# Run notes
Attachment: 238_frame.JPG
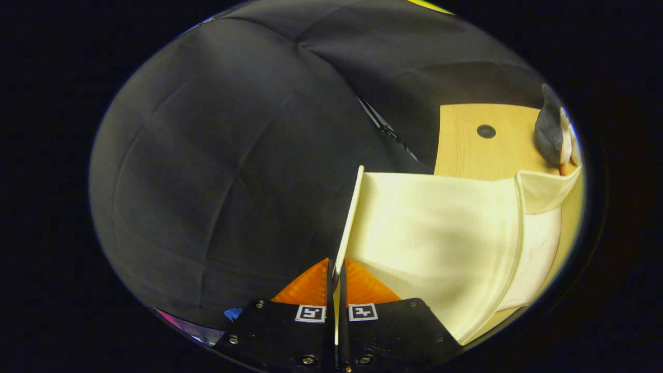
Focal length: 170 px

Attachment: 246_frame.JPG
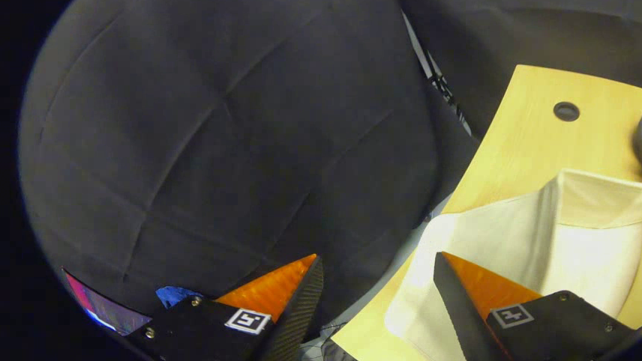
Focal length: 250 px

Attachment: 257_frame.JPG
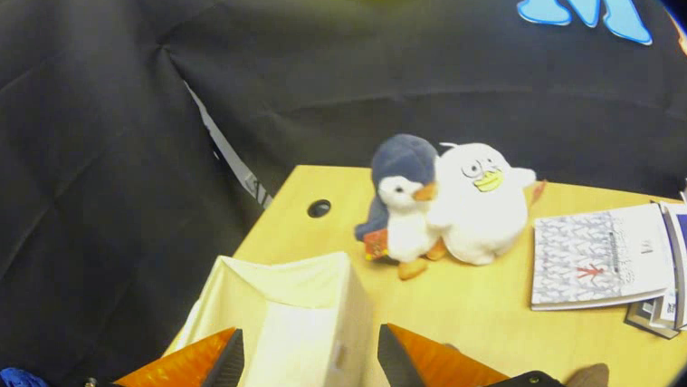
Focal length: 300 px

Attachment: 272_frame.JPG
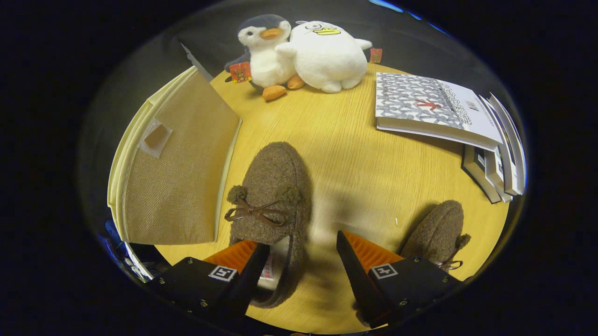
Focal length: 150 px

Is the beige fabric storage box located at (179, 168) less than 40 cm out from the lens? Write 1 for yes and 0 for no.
1
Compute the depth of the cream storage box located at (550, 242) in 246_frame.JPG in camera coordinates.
14.5 cm or so.
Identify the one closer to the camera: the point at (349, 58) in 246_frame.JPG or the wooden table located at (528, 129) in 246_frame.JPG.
The wooden table located at (528, 129) in 246_frame.JPG is closest.
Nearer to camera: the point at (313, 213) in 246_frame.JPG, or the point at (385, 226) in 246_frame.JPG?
Pretty sure it's the point at (313, 213) in 246_frame.JPG.
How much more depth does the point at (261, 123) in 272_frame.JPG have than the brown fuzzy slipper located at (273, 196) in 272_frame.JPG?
That's about 13.4 cm.
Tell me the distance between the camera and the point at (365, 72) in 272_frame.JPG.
Close to 23.3 cm.
